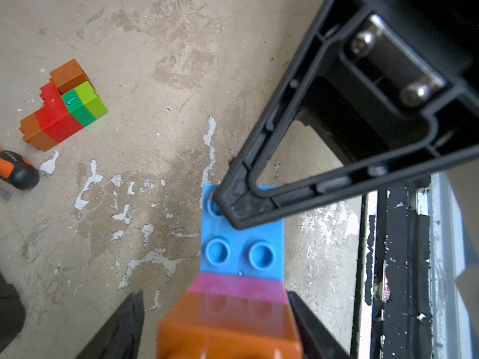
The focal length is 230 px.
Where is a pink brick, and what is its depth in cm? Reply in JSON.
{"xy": [271, 291], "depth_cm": 7.8}
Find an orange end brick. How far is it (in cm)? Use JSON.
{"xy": [68, 76], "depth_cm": 31.3}
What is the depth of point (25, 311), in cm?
24.2
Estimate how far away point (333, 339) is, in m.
0.070
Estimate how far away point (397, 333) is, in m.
0.209
